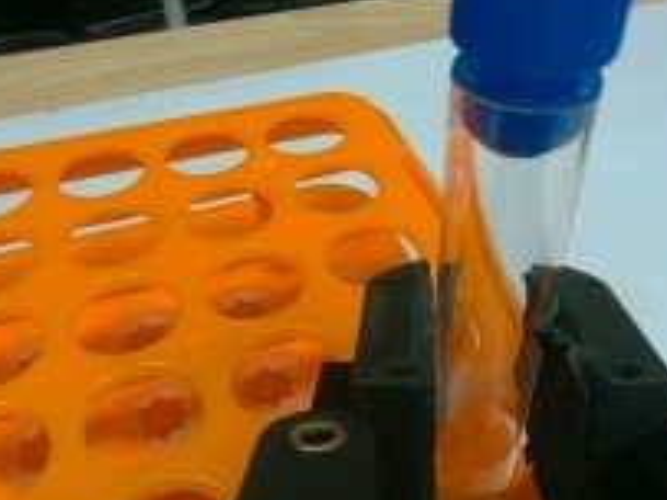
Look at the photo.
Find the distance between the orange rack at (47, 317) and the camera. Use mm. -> Roughly 129 millimeters from the viewpoint.
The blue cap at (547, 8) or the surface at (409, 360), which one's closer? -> It looks like the blue cap at (547, 8) is nearer.
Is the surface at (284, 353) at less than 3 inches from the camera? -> no
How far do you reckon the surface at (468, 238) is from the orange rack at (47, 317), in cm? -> Somewhere around 8.8 centimeters.
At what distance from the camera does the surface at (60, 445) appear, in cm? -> I'd say 10.9 centimeters.
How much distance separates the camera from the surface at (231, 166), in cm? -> The surface at (231, 166) sits about 17.3 centimeters away.
